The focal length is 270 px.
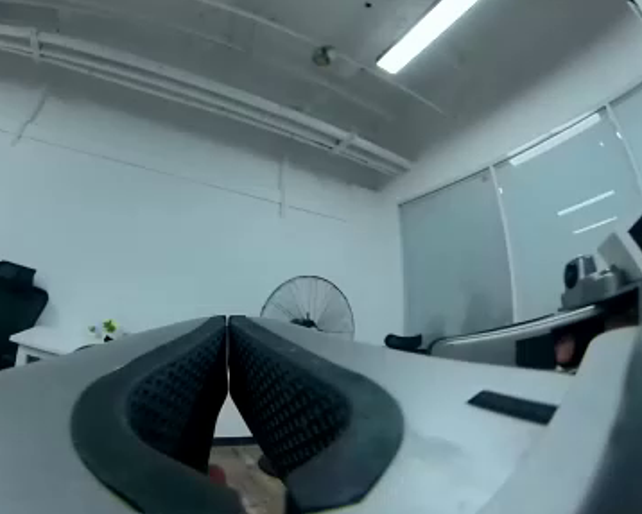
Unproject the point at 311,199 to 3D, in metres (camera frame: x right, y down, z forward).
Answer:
(-0.101, -0.680, 3.288)

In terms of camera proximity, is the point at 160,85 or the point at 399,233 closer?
the point at 160,85

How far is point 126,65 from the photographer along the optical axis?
5.123 ft

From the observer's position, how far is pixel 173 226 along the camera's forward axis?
7.281 ft

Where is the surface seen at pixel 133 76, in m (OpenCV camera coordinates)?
(-1.582, -1.583, 1.647)

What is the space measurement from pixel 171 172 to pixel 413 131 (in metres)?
3.229

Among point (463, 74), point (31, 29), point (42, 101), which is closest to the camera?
point (31, 29)

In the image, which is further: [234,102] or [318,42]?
[234,102]

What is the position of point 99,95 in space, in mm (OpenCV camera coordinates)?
(-2216, -1620, 1831)

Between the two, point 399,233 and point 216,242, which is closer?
point 216,242

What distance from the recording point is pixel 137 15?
150.4 centimetres

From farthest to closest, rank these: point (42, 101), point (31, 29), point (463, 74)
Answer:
point (463, 74), point (42, 101), point (31, 29)

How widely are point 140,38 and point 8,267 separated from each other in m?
2.912

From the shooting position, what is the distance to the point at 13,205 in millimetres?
1298

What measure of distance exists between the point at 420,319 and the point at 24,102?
16.550 feet

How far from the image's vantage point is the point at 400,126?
378.4 cm

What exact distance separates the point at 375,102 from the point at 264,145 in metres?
1.949

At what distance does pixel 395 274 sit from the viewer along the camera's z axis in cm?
379.9

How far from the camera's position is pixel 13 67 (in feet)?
3.794

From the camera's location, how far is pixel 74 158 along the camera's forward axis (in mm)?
1664

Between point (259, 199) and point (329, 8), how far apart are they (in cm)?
232.4

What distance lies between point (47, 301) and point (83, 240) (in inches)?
23.41

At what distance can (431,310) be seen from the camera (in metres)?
3.379
